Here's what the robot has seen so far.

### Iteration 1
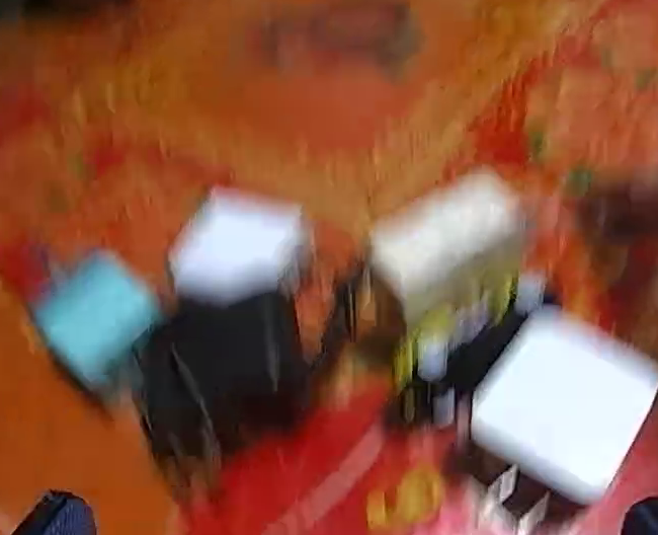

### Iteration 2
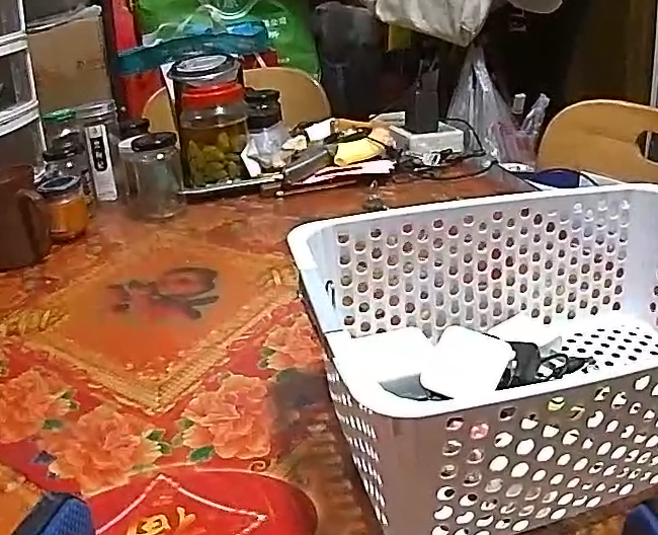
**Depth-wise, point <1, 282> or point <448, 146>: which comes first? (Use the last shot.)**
point <1, 282>

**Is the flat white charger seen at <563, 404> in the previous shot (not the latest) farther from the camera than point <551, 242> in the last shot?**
nope

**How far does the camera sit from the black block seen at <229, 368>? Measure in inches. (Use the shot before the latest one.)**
8.4

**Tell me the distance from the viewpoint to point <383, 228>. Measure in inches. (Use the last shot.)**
18.8

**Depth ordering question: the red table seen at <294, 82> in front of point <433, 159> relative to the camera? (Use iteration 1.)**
nope

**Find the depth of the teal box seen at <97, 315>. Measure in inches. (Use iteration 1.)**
9.9

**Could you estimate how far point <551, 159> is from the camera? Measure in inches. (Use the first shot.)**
13.8

